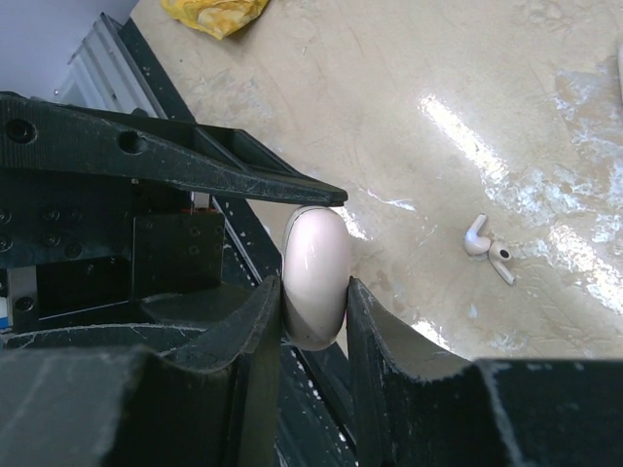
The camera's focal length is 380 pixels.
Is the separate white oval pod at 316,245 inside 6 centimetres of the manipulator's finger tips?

yes

